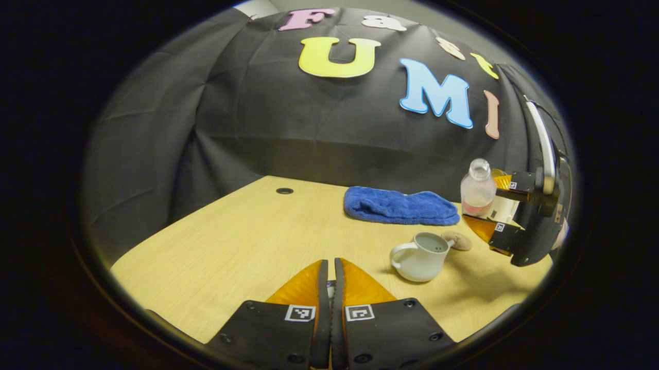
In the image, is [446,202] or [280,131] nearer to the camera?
[446,202]

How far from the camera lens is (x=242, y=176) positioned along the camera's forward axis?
65.0 cm

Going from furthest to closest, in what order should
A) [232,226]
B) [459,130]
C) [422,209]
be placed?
[459,130] > [422,209] > [232,226]

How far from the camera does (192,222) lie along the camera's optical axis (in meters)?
0.261

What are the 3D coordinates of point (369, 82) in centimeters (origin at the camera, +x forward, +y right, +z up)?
(50.7, 15.6, 47.6)

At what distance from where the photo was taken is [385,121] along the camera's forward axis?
0.555 m

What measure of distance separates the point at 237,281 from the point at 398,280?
0.766 feet

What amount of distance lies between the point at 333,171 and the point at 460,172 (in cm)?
58.3

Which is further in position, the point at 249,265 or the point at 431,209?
the point at 431,209

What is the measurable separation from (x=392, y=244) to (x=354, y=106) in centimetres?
54.4

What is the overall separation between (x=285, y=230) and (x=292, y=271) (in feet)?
0.385

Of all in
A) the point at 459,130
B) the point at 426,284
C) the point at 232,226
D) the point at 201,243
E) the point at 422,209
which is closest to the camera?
the point at 426,284

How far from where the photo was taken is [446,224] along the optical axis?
1.266 feet

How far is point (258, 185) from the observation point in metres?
0.564

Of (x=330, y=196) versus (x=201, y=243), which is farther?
(x=330, y=196)

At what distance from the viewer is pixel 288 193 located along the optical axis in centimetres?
52.1

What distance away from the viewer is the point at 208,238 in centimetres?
23.3

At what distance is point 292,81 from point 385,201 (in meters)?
0.604

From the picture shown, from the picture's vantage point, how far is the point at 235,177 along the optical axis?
2.119 feet

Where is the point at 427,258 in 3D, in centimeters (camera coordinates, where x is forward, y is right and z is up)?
(17.5, 13.2, -10.6)

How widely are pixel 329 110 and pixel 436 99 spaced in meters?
0.470

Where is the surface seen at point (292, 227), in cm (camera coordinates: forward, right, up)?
(33.1, -7.9, -9.1)

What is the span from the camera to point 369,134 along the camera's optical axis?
0.576 m
